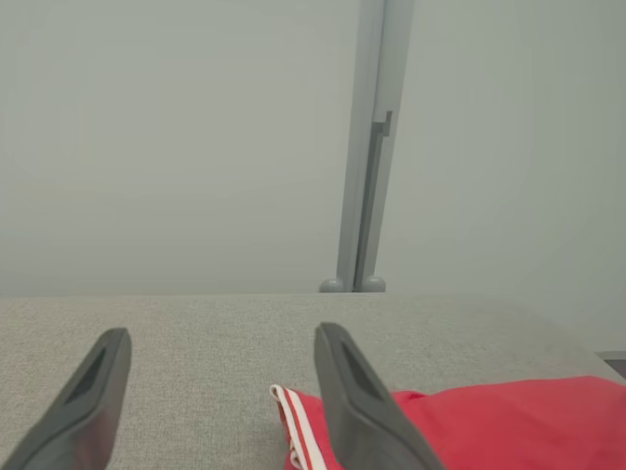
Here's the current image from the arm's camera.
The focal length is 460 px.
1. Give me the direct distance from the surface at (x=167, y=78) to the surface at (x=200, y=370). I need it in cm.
42.3cm
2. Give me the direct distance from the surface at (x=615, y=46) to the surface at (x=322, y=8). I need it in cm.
41.4cm
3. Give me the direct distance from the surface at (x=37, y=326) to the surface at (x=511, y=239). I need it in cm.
71.7cm
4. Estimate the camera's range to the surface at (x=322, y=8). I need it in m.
0.609m
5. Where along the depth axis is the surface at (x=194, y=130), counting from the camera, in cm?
63.1cm
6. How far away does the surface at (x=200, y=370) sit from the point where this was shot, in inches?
13.2in
